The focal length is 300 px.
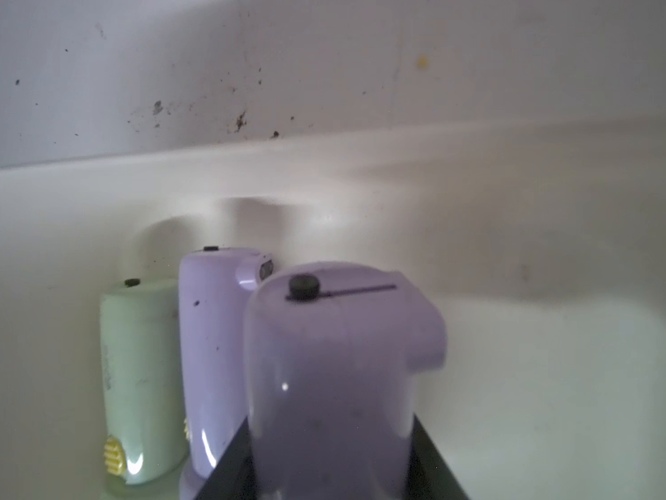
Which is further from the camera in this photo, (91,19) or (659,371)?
(91,19)

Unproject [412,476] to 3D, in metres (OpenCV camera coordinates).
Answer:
(0.018, 0.049, 0.071)

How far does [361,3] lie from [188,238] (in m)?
0.13

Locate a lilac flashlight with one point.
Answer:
(336, 372)

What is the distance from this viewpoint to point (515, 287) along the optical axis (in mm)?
119

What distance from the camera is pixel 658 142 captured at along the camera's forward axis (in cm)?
10.1

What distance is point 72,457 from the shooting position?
14.2 cm

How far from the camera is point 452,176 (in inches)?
4.77

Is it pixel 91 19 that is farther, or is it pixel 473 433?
pixel 91 19

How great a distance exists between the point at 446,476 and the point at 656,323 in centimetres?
10.1

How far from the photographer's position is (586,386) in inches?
4.59

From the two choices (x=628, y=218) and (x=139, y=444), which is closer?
(x=628, y=218)

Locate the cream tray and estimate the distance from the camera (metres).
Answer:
(19,256), 0.116 metres

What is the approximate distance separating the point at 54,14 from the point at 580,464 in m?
0.34

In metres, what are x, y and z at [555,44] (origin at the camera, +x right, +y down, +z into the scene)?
(0.079, -0.068, 0.106)

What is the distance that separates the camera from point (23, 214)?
106mm

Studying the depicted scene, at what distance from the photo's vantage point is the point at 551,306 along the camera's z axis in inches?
4.58

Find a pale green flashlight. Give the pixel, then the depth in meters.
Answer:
(136, 372), 0.134 meters

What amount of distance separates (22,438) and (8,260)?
6.9 cm

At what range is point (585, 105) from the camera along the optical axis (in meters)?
0.11
